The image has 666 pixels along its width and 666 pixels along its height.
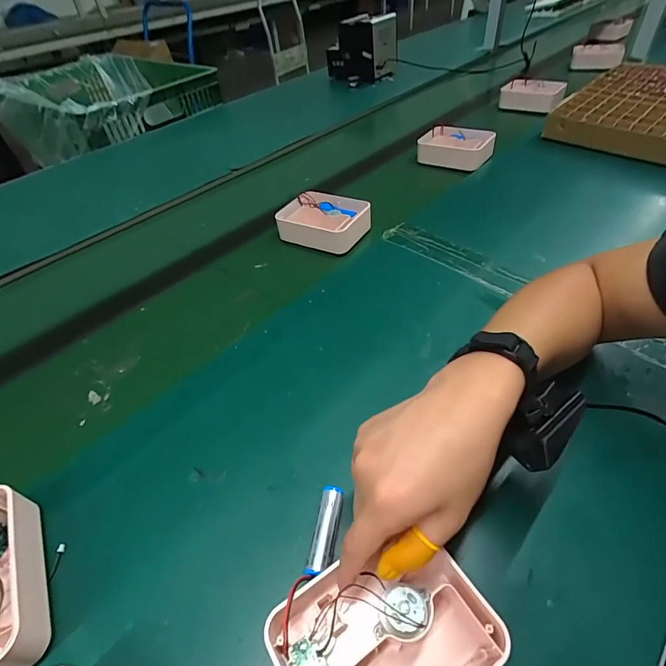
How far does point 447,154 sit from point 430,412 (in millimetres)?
643

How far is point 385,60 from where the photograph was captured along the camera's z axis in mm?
1158

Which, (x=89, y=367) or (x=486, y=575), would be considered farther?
(x=89, y=367)

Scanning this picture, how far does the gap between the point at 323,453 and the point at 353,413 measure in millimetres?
51

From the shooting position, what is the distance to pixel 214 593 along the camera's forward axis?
0.995ft

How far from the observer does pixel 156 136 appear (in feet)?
3.61

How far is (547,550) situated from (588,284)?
224 millimetres

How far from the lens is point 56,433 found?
1.343ft

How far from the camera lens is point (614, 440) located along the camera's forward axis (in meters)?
0.35

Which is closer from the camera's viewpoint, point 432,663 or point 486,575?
point 432,663

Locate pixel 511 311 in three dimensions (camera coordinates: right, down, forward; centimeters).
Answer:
(15.8, -1.9, 35.4)

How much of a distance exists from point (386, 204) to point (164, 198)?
73.7cm

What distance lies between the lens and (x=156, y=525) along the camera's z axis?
0.34 m

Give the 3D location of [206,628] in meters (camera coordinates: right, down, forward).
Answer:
(-0.092, 0.213, 0.289)

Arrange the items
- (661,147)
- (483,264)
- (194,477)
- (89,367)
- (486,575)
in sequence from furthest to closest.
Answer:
1. (661,147)
2. (483,264)
3. (89,367)
4. (194,477)
5. (486,575)

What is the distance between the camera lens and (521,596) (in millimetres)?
289

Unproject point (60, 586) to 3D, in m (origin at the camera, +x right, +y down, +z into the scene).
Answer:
(-0.210, 0.195, 0.308)

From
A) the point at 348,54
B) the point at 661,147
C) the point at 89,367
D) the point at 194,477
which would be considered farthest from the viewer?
the point at 348,54

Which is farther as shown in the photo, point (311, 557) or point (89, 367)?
point (89, 367)

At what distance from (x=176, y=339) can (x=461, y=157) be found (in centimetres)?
59.4

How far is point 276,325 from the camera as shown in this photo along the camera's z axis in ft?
1.61

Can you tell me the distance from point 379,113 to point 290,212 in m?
0.65

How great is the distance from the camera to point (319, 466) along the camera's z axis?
36.5 cm
